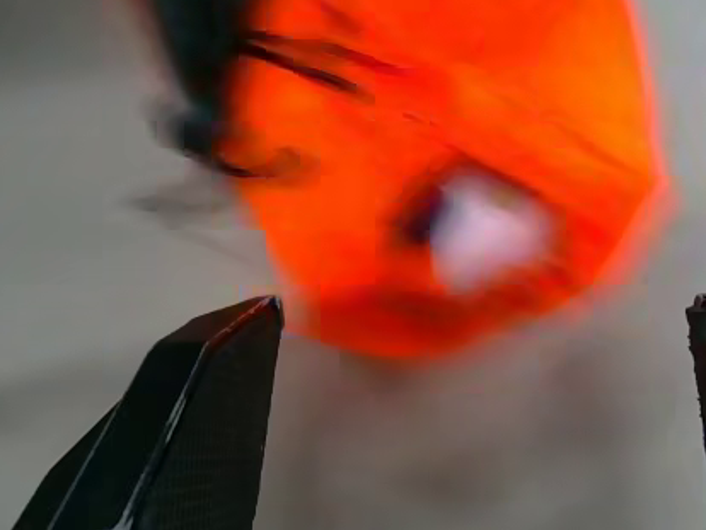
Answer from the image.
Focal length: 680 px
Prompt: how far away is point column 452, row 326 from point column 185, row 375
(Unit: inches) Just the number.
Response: 3.4

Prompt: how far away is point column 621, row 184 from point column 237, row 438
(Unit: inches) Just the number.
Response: 4.9

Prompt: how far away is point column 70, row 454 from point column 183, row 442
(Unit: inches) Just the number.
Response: 0.4

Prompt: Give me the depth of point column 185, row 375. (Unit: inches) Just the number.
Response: 2.9

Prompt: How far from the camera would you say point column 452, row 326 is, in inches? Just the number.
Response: 5.9

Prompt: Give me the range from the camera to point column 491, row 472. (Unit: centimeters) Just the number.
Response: 13.3

